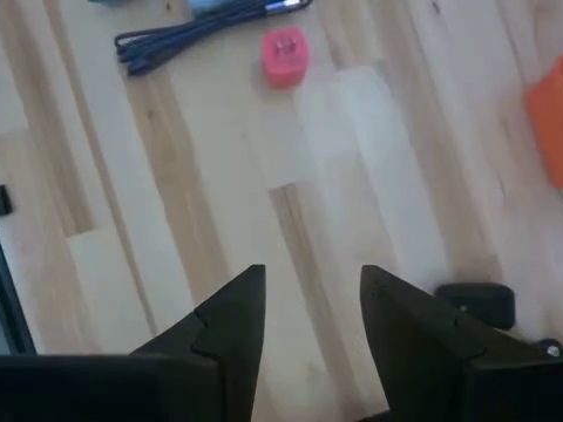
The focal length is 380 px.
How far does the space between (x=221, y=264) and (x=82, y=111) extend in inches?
6.96

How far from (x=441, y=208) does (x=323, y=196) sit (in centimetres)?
10.5

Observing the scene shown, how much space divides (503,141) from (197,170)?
0.271 metres

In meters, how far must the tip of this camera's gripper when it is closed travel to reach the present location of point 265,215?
0.222

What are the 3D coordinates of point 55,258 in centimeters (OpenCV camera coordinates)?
(-19.4, 4.1, 32.2)

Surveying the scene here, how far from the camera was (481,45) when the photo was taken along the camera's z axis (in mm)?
336

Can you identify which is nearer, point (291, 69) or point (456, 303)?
point (291, 69)

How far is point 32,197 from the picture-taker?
32.1cm

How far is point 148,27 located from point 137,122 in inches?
3.25

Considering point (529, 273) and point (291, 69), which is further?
point (529, 273)

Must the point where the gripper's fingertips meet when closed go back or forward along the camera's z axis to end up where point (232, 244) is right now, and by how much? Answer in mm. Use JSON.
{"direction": "forward", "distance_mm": 219}

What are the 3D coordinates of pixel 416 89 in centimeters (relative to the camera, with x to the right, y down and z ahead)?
(11.9, -10.6, 33.4)

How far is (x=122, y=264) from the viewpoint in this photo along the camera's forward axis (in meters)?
0.324

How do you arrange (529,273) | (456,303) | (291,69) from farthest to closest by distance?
(529,273) → (456,303) → (291,69)

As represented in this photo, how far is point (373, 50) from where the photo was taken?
0.332 metres

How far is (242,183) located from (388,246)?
5.49 inches

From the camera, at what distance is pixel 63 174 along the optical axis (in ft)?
1.056

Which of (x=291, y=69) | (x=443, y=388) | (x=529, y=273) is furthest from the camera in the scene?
(x=529, y=273)

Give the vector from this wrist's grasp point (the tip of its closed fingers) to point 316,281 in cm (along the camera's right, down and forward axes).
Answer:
(2.1, 4.3, 22.2)

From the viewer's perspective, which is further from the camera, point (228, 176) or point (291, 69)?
point (228, 176)

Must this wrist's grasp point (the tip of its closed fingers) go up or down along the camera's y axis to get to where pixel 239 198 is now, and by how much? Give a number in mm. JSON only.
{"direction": "up", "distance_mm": 30}

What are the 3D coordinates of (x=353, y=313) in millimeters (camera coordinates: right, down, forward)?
(63, 90, 333)

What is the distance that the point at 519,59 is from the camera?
338 millimetres

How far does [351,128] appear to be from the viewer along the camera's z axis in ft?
1.088

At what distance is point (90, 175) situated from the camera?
1.059 feet

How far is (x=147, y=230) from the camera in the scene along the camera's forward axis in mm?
325

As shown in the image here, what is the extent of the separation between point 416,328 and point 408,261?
0.276m
